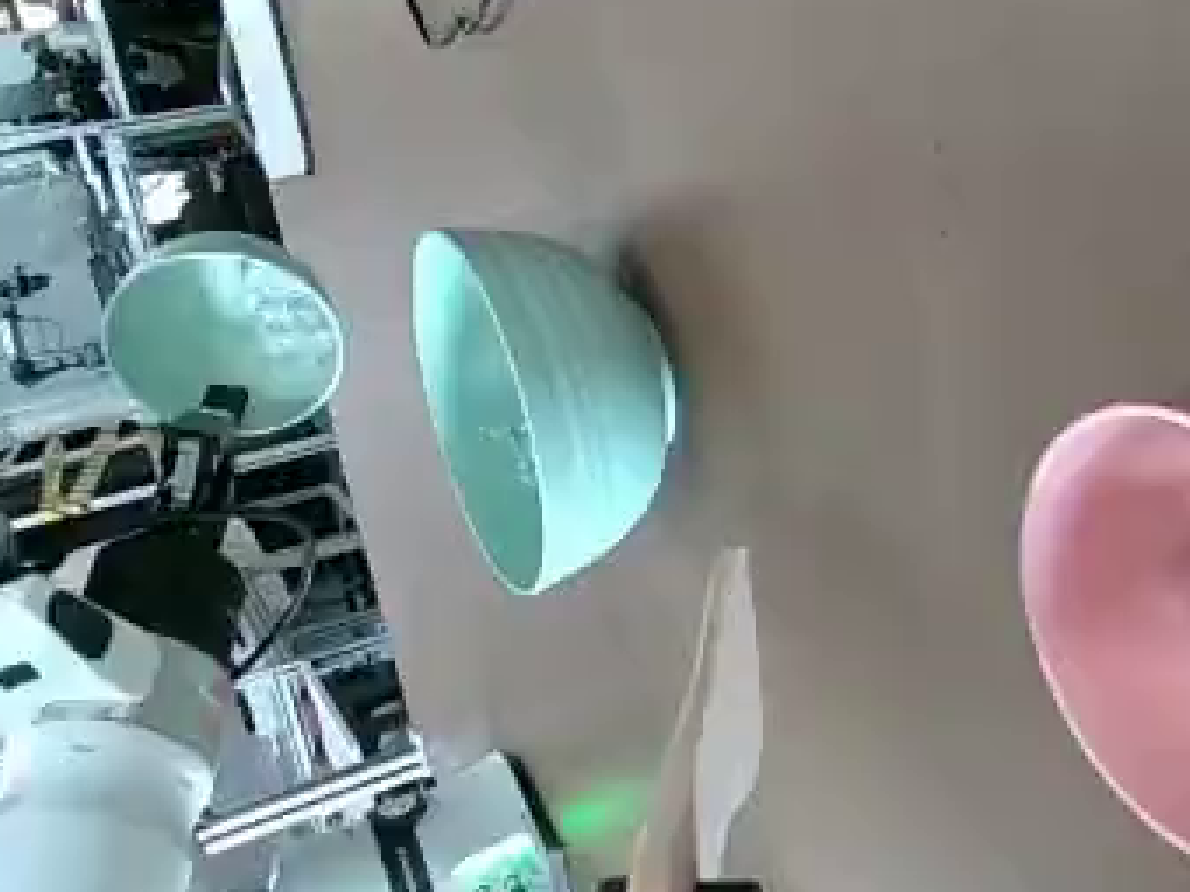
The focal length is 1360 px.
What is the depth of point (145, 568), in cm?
60.2
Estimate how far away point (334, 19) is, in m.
1.185
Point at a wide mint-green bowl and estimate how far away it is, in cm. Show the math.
Pixel: (544, 365)
Edge pixels: (497, 231), (604, 553)
Apparent span = sqrt((604 - 497)^2 + (553 - 231)^2) = 339 px
Real span: about 16.8 cm
Distance from the camera = focal length * real span / apparent span = 1360 * 16.8 / 339 = 67.4 cm
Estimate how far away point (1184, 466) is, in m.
0.354
